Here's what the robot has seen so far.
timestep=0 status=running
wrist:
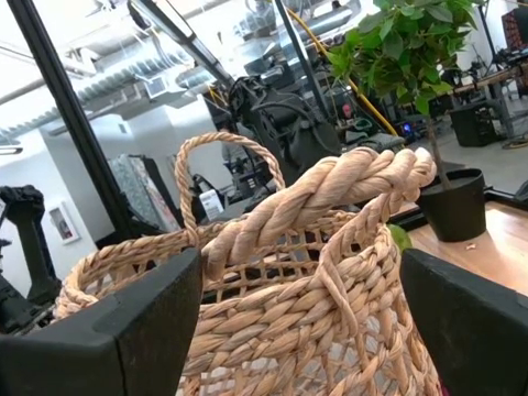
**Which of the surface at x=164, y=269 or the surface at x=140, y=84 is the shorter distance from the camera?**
The surface at x=164, y=269.

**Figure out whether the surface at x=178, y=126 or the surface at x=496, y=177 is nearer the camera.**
The surface at x=496, y=177.

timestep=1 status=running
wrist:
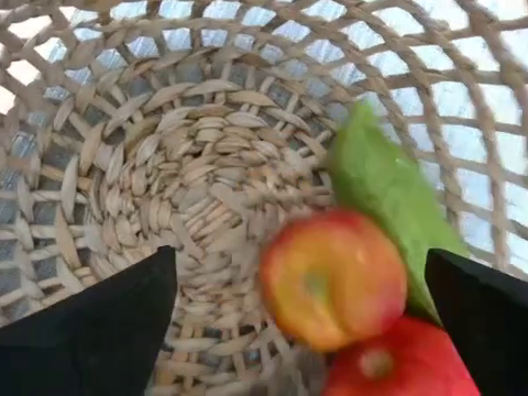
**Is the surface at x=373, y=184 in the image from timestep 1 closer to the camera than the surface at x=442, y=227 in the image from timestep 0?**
Yes.

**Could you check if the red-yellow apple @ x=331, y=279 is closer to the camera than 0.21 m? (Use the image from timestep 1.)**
Yes.

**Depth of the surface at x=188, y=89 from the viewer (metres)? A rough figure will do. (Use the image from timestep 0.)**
Roughly 4.9 m.

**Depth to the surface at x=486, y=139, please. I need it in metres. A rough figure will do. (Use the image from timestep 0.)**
Roughly 4.6 m.

